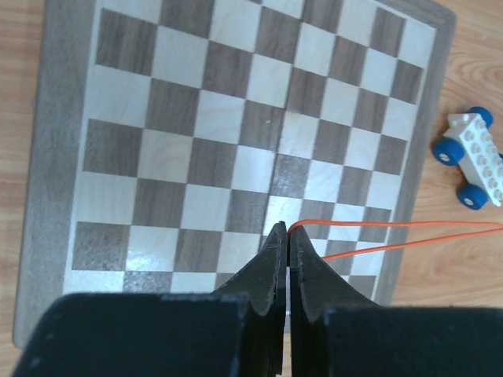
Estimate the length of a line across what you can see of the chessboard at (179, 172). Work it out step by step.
Actual span ≈ 28.5 cm
Edge pixels: (30, 172), (420, 172)
Apparent span = 420 − 30 = 390 px
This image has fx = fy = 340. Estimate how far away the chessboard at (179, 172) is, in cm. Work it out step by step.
Depth = focal length × actual span ÷ apparent span = 340 × 28.5 ÷ 390 = 24.8 cm
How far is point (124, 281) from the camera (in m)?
0.218
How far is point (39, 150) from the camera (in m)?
0.187
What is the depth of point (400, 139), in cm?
28.9
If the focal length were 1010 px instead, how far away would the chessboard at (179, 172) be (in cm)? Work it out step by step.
Depth = focal length × actual span ÷ apparent span = 1010 × 28.5 ÷ 390 = 73.8 cm
